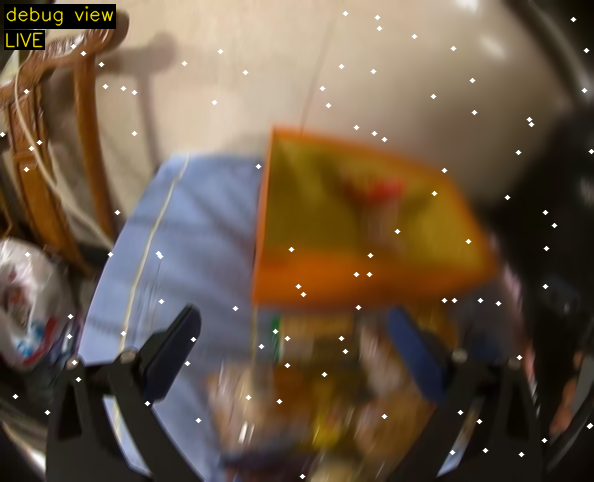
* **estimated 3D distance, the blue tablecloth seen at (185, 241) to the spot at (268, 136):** 0.221 m
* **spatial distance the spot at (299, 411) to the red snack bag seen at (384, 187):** 0.338 m
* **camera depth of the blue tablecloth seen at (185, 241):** 0.292 m
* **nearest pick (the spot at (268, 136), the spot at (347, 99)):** The spot at (347, 99)
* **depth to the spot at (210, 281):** 0.269 m
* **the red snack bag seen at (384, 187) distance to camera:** 0.350 m
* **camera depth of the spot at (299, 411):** 0.178 m
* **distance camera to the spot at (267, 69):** 0.262 m
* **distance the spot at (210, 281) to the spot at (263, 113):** 0.269 m
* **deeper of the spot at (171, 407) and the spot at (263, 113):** The spot at (263, 113)
